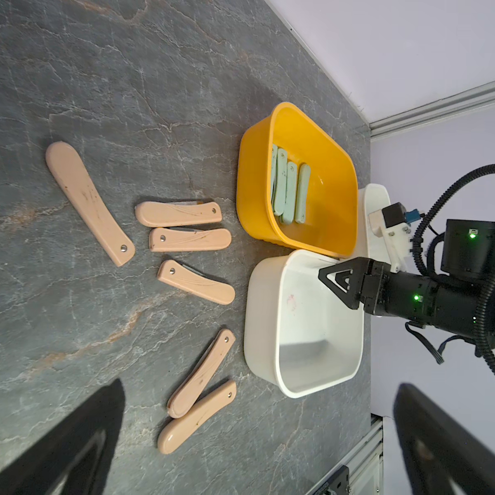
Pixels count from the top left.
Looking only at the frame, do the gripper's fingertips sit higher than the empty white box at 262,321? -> no
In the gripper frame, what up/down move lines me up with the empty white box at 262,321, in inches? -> 5.4 down
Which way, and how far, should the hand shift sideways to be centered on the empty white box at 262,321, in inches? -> 0.6 to the right
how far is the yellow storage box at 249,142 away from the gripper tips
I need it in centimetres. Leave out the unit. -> 29.8
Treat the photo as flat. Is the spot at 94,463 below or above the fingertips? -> below
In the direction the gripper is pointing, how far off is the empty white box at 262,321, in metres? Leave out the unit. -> 0.192
